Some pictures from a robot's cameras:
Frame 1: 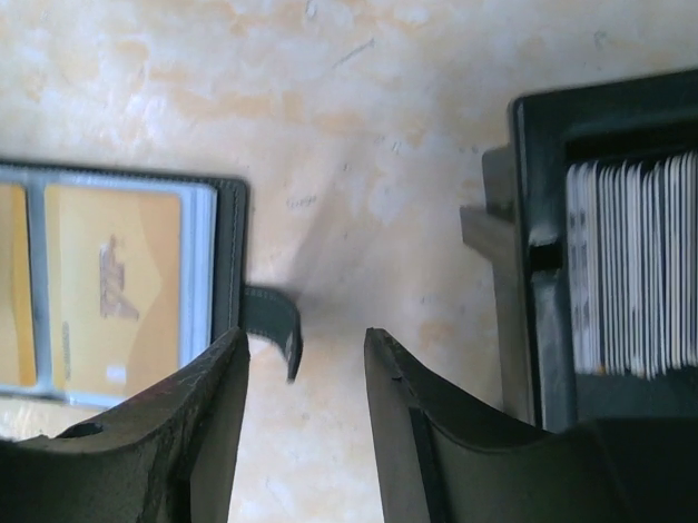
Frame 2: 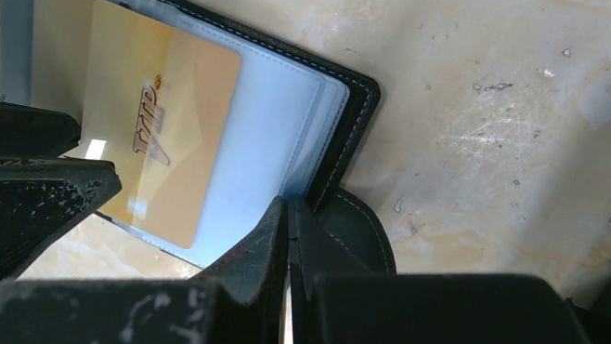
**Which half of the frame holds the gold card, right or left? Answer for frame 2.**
left

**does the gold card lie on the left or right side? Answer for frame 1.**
left

